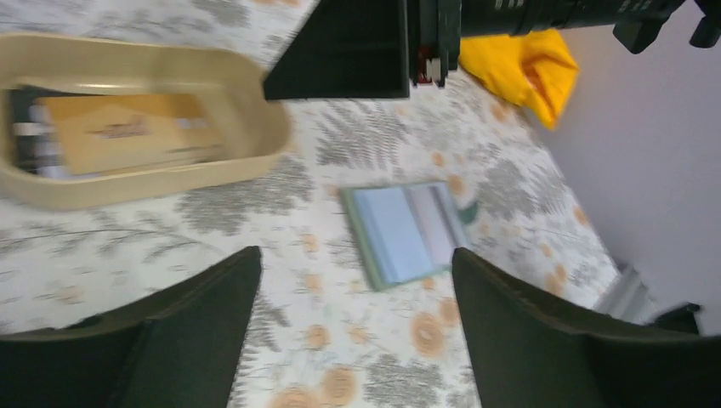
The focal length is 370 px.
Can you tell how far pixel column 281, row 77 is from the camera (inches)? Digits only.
7.4

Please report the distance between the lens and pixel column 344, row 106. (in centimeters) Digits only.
41.2

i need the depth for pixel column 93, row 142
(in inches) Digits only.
8.8

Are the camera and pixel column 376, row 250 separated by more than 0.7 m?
no

